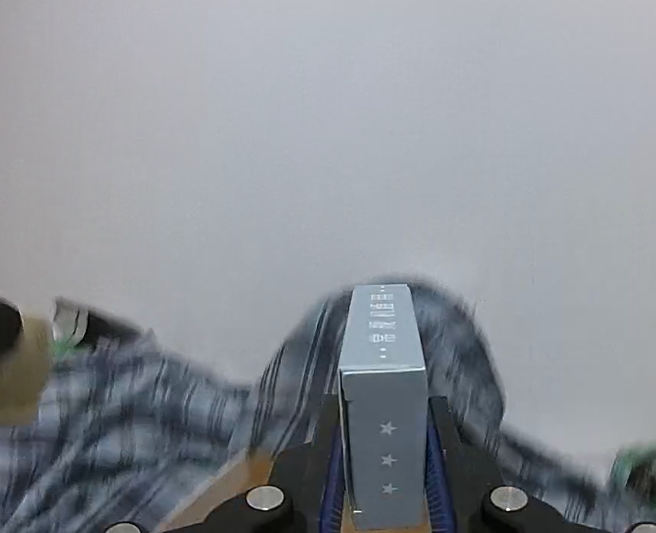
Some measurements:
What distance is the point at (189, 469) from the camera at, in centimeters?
Around 46.0 cm
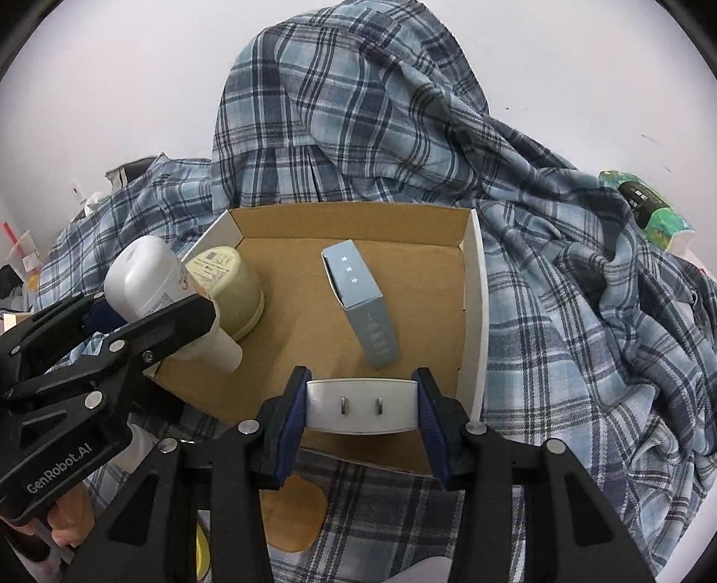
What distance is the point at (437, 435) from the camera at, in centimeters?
Around 7.8 cm
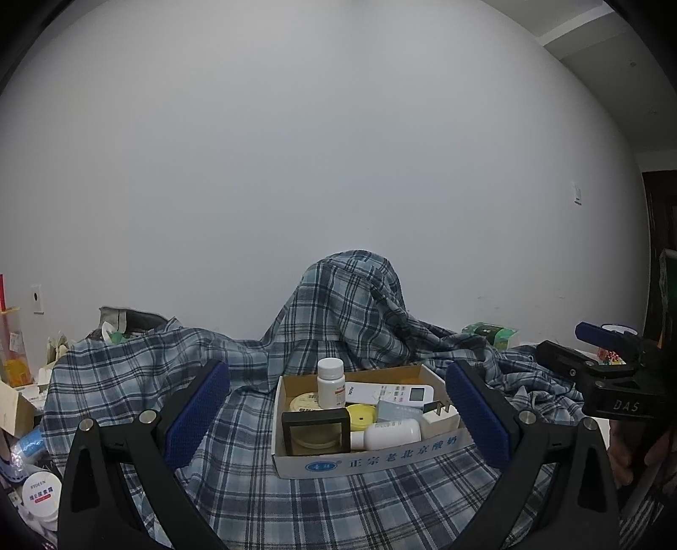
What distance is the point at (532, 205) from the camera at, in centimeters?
Around 68.8 cm
